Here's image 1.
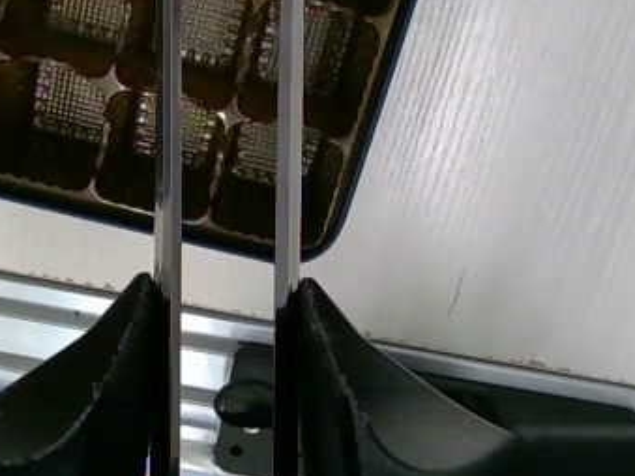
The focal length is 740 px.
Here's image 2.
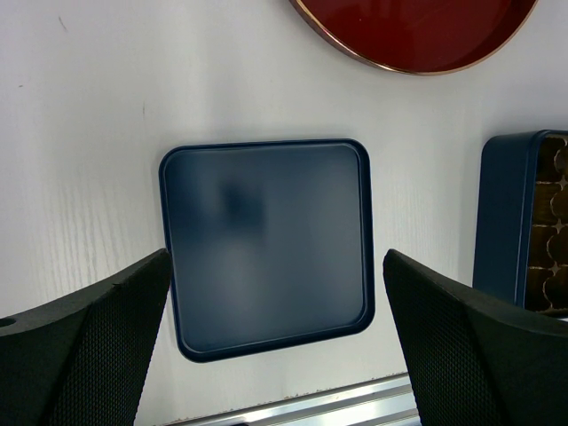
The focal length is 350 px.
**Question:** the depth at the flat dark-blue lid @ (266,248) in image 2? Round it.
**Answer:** about 31 centimeters

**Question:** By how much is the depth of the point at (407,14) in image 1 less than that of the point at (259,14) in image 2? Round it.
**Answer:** 5 centimeters

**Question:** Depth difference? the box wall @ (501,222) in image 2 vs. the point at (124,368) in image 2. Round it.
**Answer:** about 24 centimeters

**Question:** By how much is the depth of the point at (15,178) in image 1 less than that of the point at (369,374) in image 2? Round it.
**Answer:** 10 centimeters

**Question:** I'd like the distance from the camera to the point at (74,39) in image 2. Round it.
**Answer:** about 25 centimeters

